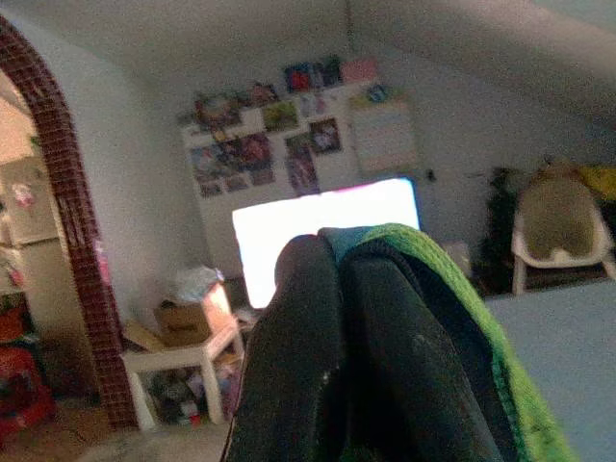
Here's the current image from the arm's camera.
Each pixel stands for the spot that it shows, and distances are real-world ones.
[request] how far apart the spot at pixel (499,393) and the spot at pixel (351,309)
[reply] I'd say 34 mm.
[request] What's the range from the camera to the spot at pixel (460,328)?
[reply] The camera is 83 mm from the spot at pixel (460,328).
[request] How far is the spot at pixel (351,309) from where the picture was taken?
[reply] Close to 72 mm.
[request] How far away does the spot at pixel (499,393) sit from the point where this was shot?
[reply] The spot at pixel (499,393) sits about 75 mm away.
